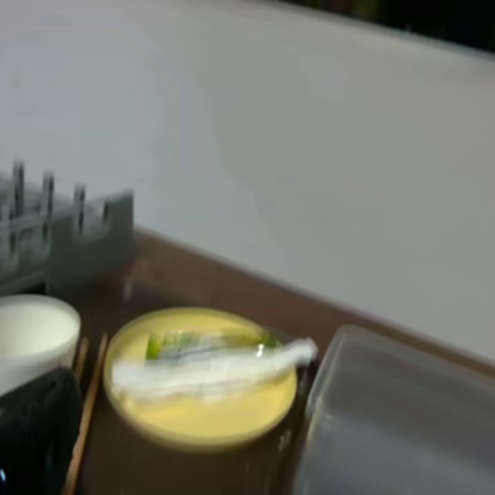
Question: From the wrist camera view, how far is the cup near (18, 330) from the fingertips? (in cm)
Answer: 33.1cm

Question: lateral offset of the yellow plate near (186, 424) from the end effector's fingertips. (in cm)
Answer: left: 9.6cm

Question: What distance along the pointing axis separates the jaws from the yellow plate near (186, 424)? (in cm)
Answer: 21.6cm

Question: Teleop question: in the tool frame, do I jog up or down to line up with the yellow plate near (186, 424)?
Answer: down

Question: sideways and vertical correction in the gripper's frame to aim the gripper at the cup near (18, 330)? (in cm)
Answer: left: 21.6cm, down: 13.2cm

